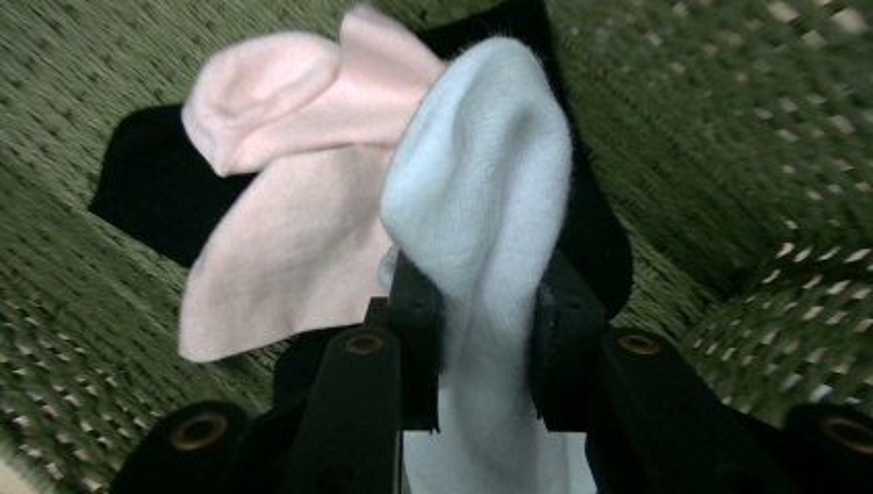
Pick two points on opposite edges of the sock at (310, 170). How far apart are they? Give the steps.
Physical size ≈ 12.5 cm
Edges: (308, 328), (313, 36)
Size in the image = √((313 − 308)² + (328 − 36)²) = 292 px
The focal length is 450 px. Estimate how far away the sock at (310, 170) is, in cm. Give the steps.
Distance = focal length × physical size ÷ size in the image = 450 × 12.5 ÷ 292 = 19.3 cm
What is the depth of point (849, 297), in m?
0.145
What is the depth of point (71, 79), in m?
0.209
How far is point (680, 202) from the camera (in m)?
0.199
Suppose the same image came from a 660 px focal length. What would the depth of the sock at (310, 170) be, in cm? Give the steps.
Distance = focal length × physical size ÷ size in the image = 660 × 12.5 ÷ 292 = 28.3 cm
